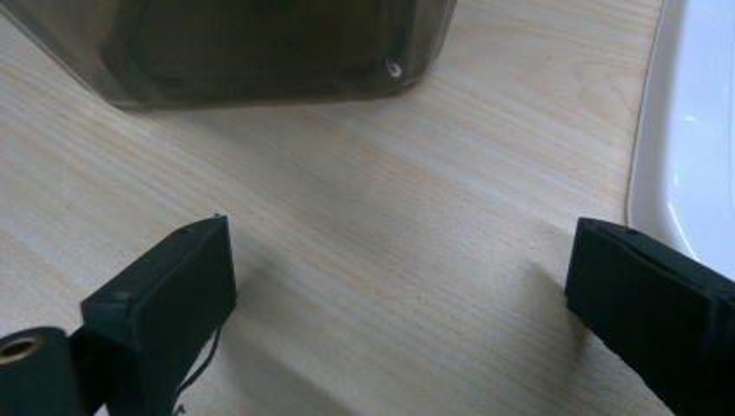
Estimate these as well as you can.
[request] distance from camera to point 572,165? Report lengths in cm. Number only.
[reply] 12.1
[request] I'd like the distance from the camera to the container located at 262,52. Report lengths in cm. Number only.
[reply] 11.1
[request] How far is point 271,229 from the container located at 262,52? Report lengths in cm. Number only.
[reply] 5.2
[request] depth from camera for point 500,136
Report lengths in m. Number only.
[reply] 0.126
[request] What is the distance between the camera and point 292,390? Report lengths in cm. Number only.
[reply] 9.1
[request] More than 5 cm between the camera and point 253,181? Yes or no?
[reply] yes
